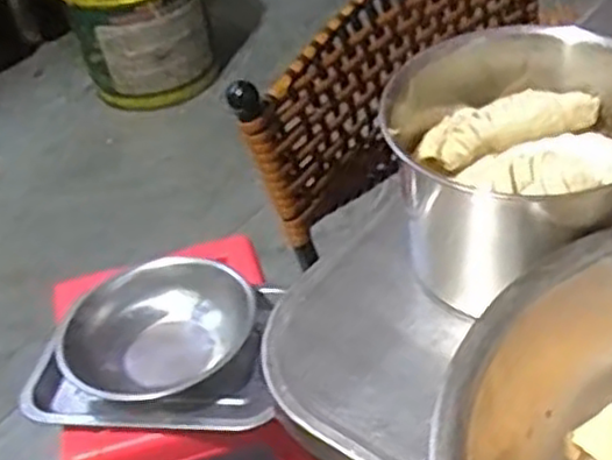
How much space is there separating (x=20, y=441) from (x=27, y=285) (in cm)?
31.7

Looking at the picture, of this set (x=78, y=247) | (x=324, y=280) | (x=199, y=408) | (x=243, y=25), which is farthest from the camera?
(x=243, y=25)

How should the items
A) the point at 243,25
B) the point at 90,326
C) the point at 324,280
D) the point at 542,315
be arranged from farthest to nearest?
1. the point at 243,25
2. the point at 90,326
3. the point at 324,280
4. the point at 542,315

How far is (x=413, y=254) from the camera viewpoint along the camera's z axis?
49.3cm

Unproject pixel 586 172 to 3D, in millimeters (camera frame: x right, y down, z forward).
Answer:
(151, -30, 429)

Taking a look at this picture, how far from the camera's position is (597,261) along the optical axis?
1.267ft

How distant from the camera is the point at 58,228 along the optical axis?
4.827ft

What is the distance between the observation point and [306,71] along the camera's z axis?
66.2 cm

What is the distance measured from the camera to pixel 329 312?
0.489m

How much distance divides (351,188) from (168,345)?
0.825 ft

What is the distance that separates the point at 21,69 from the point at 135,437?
1.326m

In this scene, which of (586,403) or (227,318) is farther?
(227,318)

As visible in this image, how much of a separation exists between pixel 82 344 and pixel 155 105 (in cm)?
99.7

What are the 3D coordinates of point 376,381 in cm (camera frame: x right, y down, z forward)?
(3.9, 8.5, 44.6)

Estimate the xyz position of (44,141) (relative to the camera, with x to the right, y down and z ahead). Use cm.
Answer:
(-52.5, -17.4, 170.8)

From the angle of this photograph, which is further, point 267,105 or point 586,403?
point 267,105

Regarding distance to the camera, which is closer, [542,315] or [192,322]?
[542,315]

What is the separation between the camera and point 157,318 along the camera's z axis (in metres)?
0.827

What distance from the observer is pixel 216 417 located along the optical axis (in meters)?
0.724

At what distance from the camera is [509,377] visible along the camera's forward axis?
358 millimetres

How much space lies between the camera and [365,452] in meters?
0.408

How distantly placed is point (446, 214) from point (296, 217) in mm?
220

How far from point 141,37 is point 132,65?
0.239 feet
